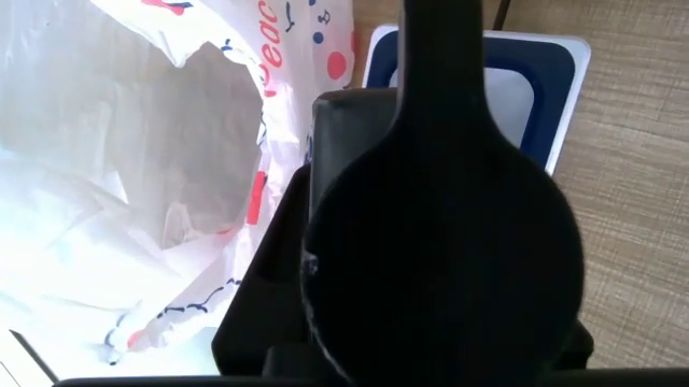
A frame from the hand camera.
is point (629, 115) behind the scanner at (549, 96) depth-wise
Yes or no?
Yes.
Between point (97, 27) and point (269, 17), which is nearer the lens?
point (269, 17)
What's the camera depth reading for point (188, 237), in centimetres? No need to be exact.
29
What's the distance to point (570, 56) from the camera position, in centimetres? No need to be exact.
13
How far back from the lens is point (659, 165), in centimetres? No need to be exact.
17
What is the true 3D distance from point (629, 115) to the scanner at (549, 96), in centimetres? No need to be exact.
8
Compute the depth of point (609, 157) in camera coordinates. (Unit: centimetres) No need to be exact.
18
